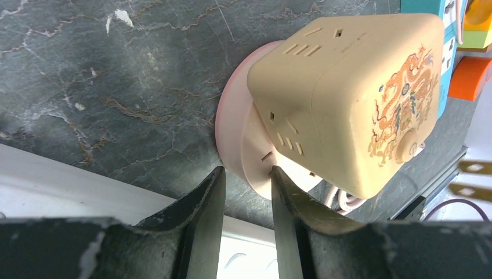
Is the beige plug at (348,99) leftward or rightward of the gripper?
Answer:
right
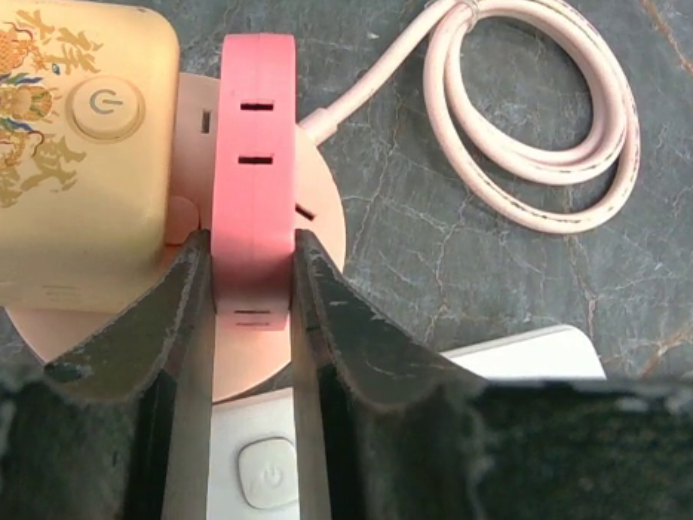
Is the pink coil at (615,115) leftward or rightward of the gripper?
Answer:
right
